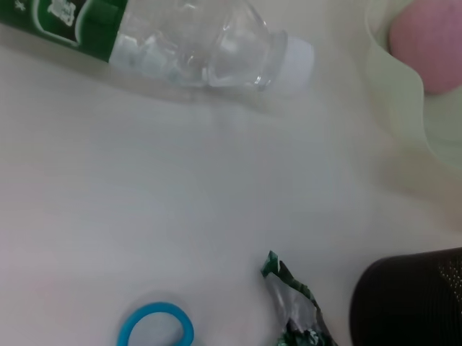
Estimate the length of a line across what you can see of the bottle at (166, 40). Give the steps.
Real span ≈ 13.3 cm
Opposite edges: (28, 32), (312, 49)
Apparent span = sqrt((312 - 28)^2 + (49 - 32)^2) = 285 px
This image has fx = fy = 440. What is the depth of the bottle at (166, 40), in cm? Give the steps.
Distance = focal length * real span / apparent span = 440 * 13.3 / 285 = 20.5 cm
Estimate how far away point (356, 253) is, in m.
0.254
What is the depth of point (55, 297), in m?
0.184
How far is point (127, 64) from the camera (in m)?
0.205
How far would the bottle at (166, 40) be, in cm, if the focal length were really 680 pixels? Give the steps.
Distance = focal length * real span / apparent span = 680 * 13.3 / 285 = 31.7 cm
